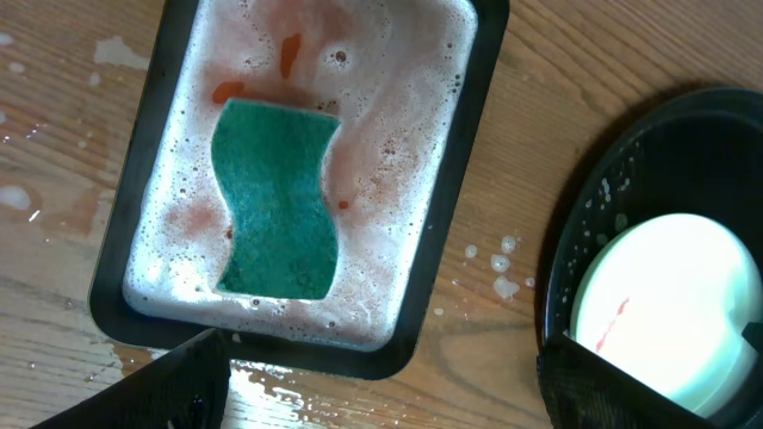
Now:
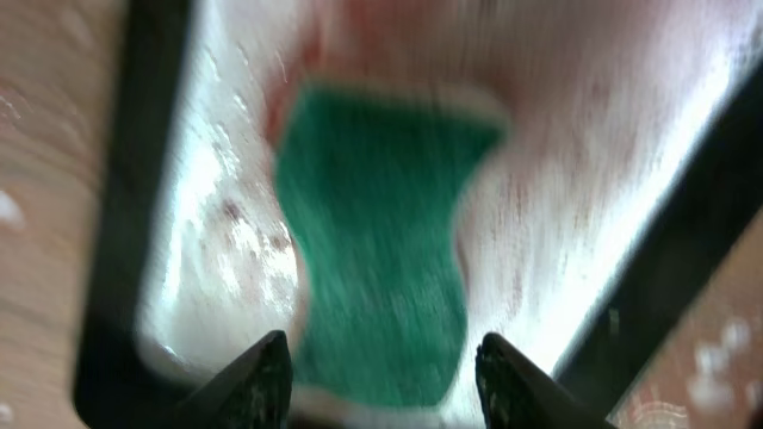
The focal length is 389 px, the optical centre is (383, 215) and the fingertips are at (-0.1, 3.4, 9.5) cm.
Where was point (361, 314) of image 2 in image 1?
[269, 237]
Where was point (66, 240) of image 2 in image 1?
[64, 219]
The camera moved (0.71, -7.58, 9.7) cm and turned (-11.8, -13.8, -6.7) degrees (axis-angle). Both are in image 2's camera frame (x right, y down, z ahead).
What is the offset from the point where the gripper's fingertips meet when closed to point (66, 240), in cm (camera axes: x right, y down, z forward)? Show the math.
Same point in image 1: (64, 219)
Lens distortion: small
Without the rotation = (64, 219) rotated by (11.8, 13.8, 6.7) degrees = (197, 115)
Parallax in x = 197 - 66 = 131 px
Pixels from centre = 197 - 383 = -186 px
Depth = (focal length * move right - pixels from centre * move ahead) / parallax = (389 * 0.71 - (-186) * 9.7) / 131 = (276.19 - (-1804.2)) / 131 = 2080.39 / 131 = 15.9 cm
Right of the camera: about -13.2 cm
Down from the camera: about 1.0 cm
Offset = (right, down, depth) - fingertips = (-13.2, 1.0, 15.9) - (-0.1, 3.4, 9.5) = (-13.1, -2.4, 6.4) cm
Is that point where the fingertips would close? no
